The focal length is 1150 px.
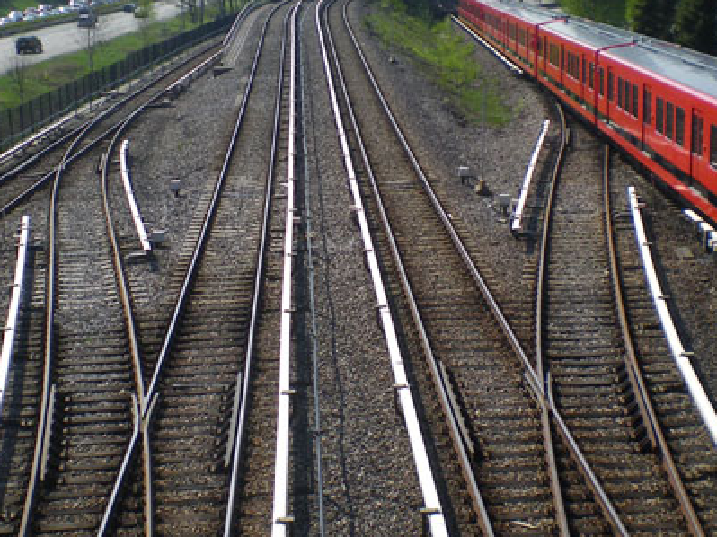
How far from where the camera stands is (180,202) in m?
21.0

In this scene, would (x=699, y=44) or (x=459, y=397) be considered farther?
(x=699, y=44)

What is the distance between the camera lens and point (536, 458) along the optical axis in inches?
400

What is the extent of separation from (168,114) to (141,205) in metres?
11.8

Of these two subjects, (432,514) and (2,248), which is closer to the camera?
(432,514)

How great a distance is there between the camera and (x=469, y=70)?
4073 centimetres

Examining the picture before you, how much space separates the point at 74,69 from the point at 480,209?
39501 mm

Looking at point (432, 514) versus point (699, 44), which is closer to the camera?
point (432, 514)

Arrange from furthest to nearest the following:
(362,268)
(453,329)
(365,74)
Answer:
(365,74) > (362,268) > (453,329)

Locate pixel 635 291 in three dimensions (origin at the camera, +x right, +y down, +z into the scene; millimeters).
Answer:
(3515, 294, 14663)

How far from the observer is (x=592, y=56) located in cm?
2527

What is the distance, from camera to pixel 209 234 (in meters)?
18.4

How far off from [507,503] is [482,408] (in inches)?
76.5

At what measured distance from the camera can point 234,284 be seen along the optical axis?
15.6 meters

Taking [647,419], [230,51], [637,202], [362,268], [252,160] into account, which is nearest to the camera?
[647,419]

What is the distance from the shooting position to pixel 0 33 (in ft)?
260

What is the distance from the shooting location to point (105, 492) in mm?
9871

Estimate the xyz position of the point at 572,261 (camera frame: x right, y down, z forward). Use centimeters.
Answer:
(298, -10, 1610)

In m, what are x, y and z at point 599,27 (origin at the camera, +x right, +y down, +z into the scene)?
(6.62, -6.62, 31.51)

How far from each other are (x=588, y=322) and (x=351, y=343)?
2.84m

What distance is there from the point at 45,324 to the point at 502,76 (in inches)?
1094

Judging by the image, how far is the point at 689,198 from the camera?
58.8ft

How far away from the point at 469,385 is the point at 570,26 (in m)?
22.4
